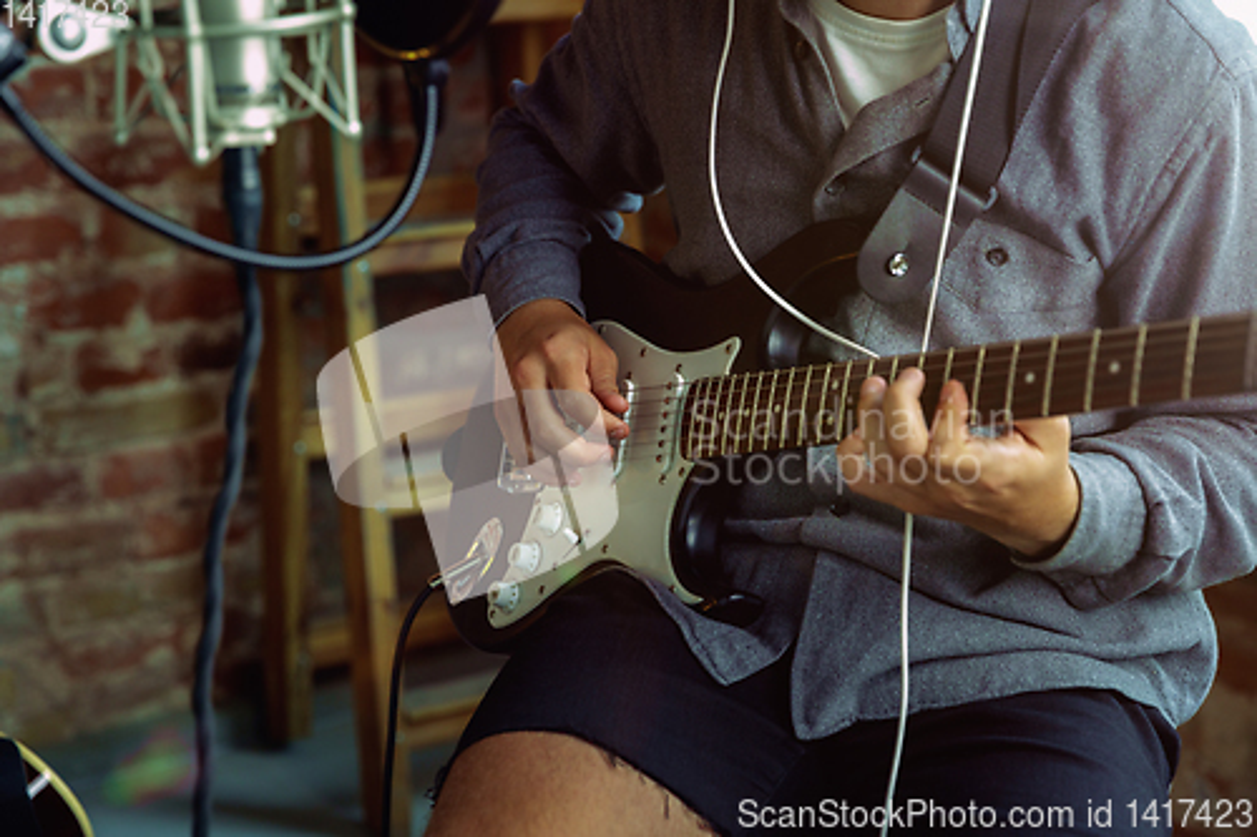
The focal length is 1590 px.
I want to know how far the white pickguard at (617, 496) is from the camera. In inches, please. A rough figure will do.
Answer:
The camera is separated from the white pickguard at (617, 496) by 44 inches.
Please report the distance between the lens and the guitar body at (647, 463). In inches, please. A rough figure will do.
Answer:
From where the picture was taken, the guitar body at (647, 463) is about 44 inches away.
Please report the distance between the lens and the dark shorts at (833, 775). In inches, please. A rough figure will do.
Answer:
From the lens, the dark shorts at (833, 775) is about 40 inches away.
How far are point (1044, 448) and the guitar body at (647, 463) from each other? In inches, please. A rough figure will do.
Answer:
The direct distance between point (1044, 448) and the guitar body at (647, 463) works out to 12 inches.
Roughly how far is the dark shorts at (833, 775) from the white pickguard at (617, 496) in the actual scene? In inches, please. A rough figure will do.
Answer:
The vector from the dark shorts at (833, 775) to the white pickguard at (617, 496) has a length of 10 inches.
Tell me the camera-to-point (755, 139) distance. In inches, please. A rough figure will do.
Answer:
The z-distance from the camera to point (755, 139) is 45 inches.
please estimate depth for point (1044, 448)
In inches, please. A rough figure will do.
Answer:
Looking through the camera, point (1044, 448) is about 36 inches away.
